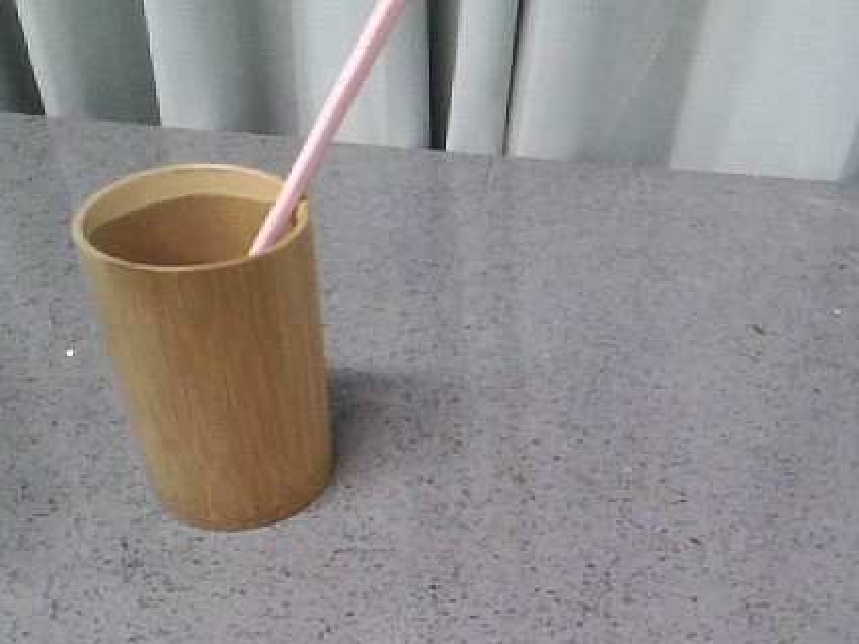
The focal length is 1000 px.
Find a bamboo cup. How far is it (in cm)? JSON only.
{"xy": [213, 329], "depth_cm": 35.0}
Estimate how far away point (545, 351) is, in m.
0.531
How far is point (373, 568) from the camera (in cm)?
41.0
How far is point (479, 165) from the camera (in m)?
0.682
